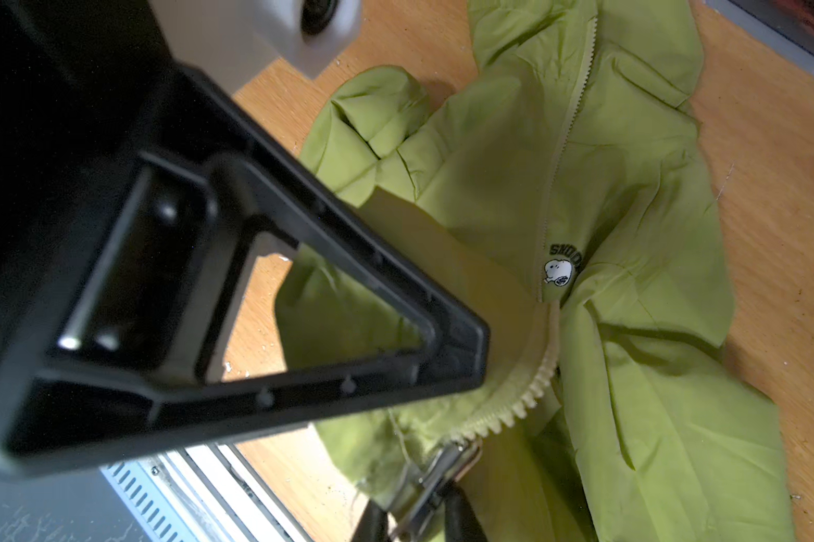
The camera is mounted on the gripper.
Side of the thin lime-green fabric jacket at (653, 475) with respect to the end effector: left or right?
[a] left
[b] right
[b] right
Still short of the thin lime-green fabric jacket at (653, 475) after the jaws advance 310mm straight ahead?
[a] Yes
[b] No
[b] No
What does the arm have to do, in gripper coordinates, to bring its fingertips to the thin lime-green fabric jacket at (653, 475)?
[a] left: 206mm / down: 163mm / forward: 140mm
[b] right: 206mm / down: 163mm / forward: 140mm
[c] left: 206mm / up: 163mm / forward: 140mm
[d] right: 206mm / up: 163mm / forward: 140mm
[b] right: 206mm / down: 163mm / forward: 140mm
